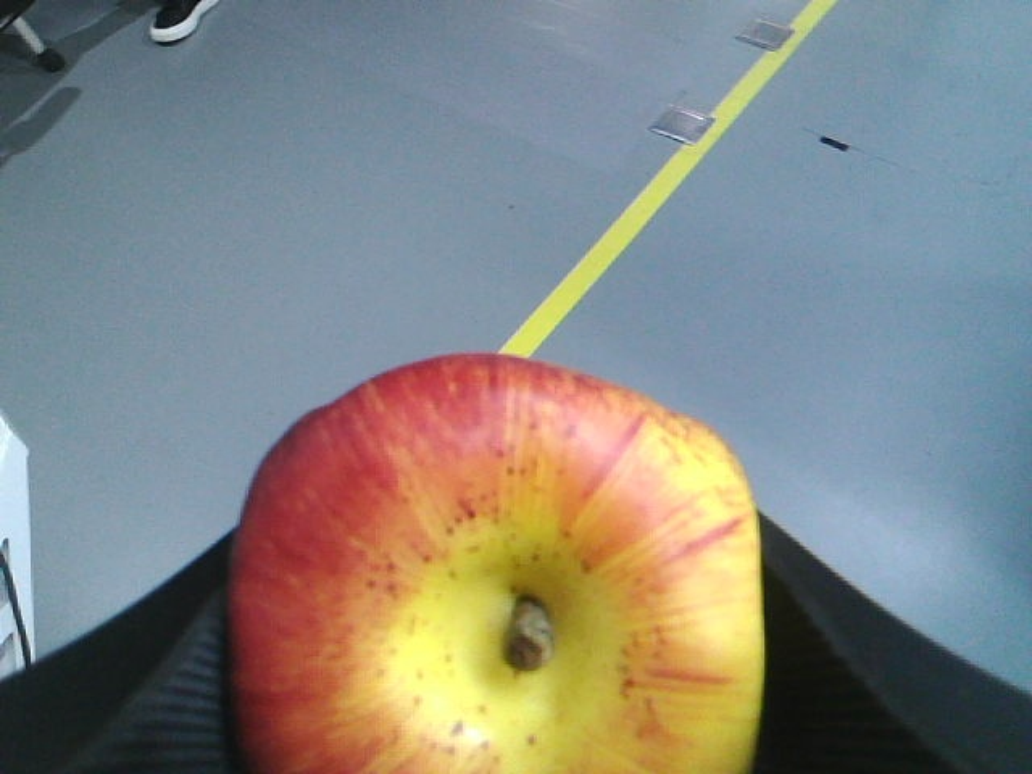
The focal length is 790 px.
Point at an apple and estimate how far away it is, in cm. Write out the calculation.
Pixel: (495, 565)
Opposite edges: (233, 563), (760, 563)
Apparent span = 760 − 233 = 527 px
Actual span ≈ 6.2 cm
Depth = focal length × actual span ÷ apparent span = 790 × 6.2 ÷ 527 = 9.3 cm
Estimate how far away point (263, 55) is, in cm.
215.4
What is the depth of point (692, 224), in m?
1.702
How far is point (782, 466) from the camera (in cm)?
134.4
